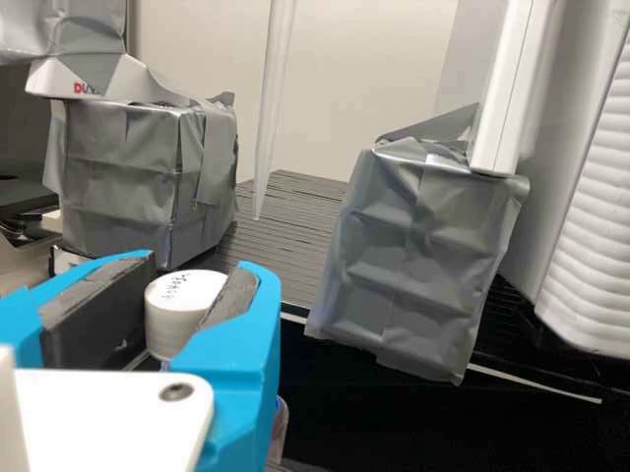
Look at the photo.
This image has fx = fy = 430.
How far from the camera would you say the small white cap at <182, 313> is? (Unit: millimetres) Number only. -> 111
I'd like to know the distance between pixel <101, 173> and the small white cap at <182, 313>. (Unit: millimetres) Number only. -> 226
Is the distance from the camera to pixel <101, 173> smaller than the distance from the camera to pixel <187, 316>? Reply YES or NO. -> NO
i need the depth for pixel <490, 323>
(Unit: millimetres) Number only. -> 304
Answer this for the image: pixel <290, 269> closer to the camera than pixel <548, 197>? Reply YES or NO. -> NO
